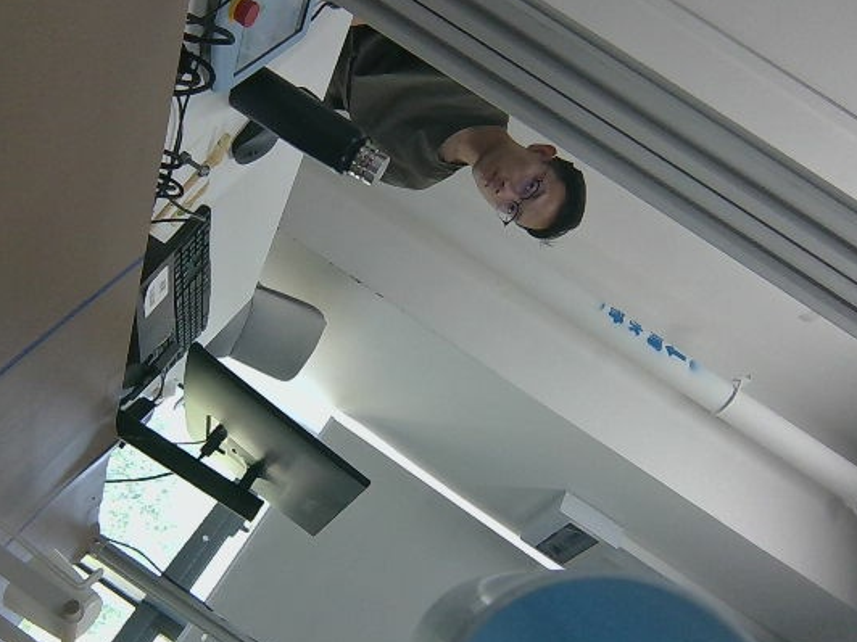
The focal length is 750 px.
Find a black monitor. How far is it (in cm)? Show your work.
Pixel: (298, 473)
Opposite edges: (183, 383), (341, 509)
Apparent span = sqrt((341 - 183)^2 + (509 - 383)^2) = 202 px
Actual span ≈ 31.5 cm
Depth = focal length * actual span / apparent span = 750 * 31.5 / 202 = 117.0 cm
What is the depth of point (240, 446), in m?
1.218
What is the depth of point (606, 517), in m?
2.615
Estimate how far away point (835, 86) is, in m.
2.100
